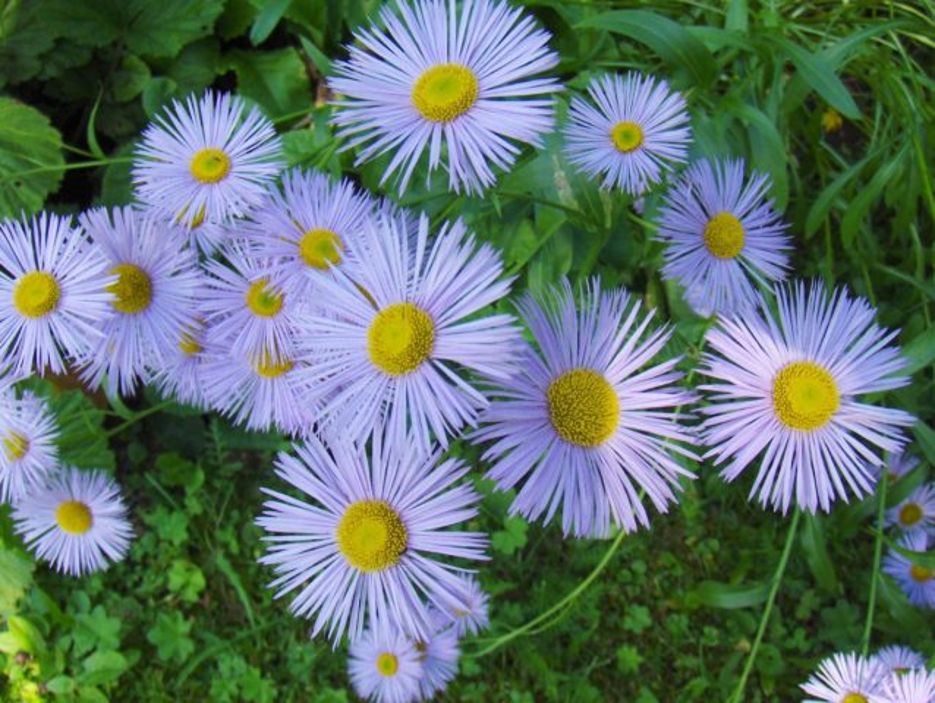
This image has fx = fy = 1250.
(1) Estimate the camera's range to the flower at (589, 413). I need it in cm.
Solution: Close to 24.0 cm.
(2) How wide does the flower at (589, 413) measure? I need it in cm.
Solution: 4.9 cm
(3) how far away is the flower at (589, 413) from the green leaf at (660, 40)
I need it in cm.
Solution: Close to 9.7 cm.
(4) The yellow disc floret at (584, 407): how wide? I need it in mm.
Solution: 15 mm or so.
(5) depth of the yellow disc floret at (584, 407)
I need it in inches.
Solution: 9.5 in.
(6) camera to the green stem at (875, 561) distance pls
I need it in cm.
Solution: 30.6 cm or so.
